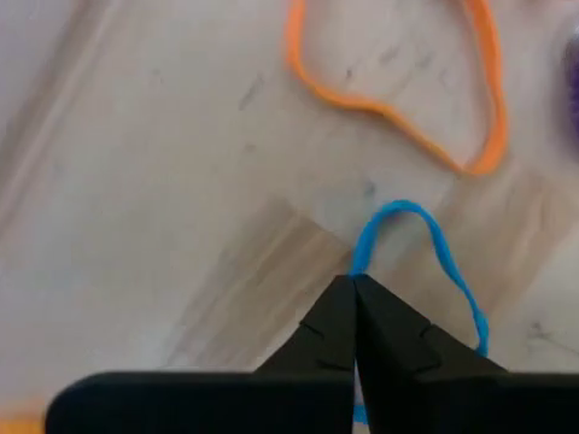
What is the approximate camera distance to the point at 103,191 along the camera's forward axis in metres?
0.10

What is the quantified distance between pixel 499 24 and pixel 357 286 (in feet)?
0.26

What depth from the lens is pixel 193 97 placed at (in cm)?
9.8

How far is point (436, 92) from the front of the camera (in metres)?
0.10

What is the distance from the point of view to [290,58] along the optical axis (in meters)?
0.10

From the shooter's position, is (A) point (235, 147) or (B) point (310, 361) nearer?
(B) point (310, 361)

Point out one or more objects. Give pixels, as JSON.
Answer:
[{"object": "orange band", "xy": [393, 72]}, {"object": "blue rubber band", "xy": [417, 246]}]

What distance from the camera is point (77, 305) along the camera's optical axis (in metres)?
0.11

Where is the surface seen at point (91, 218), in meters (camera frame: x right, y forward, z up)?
(-0.050, 0.103, -0.001)

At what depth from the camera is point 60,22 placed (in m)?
0.09

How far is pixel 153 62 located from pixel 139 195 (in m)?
0.03

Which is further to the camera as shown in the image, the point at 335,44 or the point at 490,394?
the point at 335,44

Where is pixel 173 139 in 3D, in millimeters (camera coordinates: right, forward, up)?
(-29, 100, 19)

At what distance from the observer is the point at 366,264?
0.11 m

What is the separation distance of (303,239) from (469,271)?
5.3 cm

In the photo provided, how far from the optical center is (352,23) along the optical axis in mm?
97

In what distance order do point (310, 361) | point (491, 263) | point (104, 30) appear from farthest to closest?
point (491, 263), point (104, 30), point (310, 361)

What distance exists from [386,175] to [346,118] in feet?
0.06
